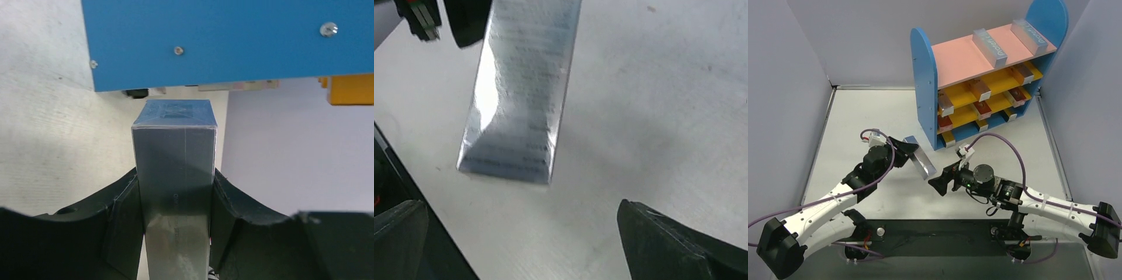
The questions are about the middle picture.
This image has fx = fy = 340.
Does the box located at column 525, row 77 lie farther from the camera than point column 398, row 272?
yes

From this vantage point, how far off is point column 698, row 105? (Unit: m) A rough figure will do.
0.34

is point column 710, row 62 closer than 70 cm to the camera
yes

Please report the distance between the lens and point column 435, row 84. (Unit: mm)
493

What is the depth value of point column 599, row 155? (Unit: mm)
351

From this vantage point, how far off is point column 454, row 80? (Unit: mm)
481

